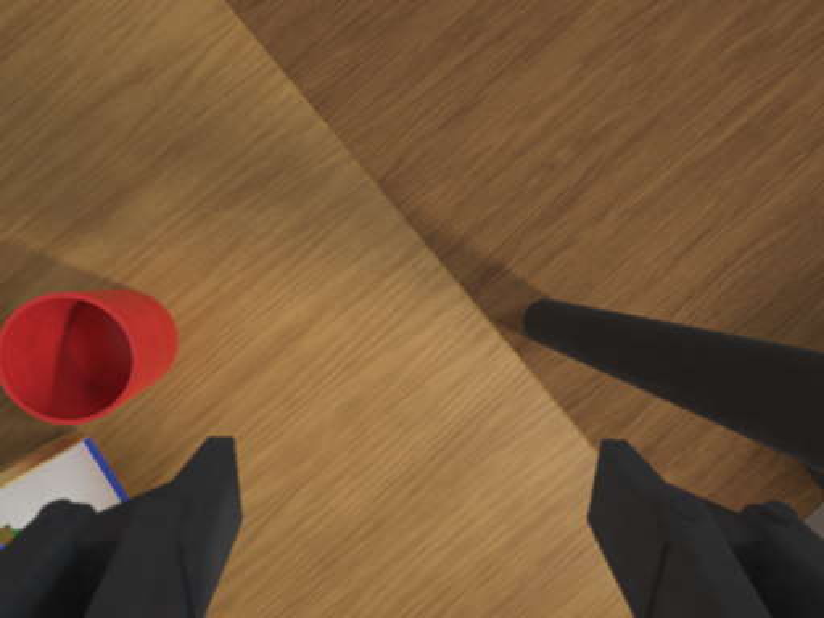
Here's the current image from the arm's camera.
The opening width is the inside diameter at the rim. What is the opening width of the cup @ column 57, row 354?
0.05 m
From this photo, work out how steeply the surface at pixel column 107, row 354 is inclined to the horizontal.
0°
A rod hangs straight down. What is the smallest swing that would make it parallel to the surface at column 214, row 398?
90°
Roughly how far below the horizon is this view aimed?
82°
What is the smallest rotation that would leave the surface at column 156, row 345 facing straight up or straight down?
89°
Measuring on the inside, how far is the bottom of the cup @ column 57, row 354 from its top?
0.05 m
